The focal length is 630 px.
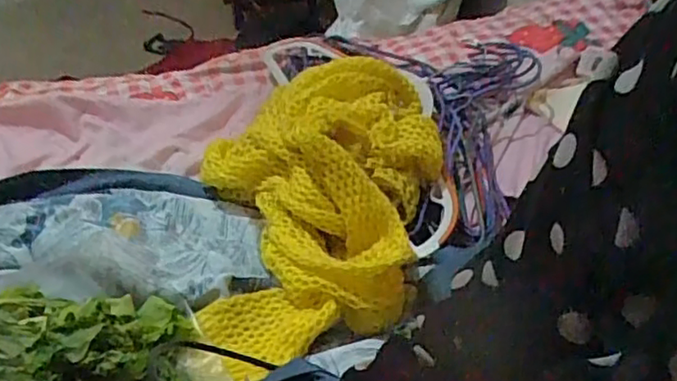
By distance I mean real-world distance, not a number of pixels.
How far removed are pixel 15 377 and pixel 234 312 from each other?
0.561 ft

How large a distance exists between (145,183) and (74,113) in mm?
173

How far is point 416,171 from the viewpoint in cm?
59.6

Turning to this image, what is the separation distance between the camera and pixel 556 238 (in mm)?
233

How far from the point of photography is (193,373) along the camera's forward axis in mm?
445

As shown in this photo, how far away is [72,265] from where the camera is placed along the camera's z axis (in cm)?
49.0

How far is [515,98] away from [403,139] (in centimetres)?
21.4

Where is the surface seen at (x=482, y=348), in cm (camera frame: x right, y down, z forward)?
(5.9, 6.5, 25.7)

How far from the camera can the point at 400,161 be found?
590 millimetres

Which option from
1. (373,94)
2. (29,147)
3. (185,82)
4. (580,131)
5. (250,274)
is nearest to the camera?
(580,131)

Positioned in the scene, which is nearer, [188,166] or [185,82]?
[188,166]

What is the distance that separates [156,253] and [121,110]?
30.2 centimetres

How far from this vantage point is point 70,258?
0.494 meters

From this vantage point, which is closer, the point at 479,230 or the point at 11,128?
the point at 479,230

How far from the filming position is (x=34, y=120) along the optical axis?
2.463 ft

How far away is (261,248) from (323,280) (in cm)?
9.1

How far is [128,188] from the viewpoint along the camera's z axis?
63.5 centimetres

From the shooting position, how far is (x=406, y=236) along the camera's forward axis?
57.6 centimetres

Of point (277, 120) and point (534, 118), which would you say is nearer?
point (277, 120)

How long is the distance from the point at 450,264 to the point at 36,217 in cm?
37.8

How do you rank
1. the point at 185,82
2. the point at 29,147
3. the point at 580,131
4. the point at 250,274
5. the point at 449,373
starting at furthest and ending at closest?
the point at 185,82 > the point at 29,147 > the point at 250,274 > the point at 449,373 > the point at 580,131

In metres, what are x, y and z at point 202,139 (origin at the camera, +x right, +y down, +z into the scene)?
(-0.158, -0.059, 0.729)

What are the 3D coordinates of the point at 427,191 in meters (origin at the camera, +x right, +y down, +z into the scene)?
(0.084, 0.001, 0.605)
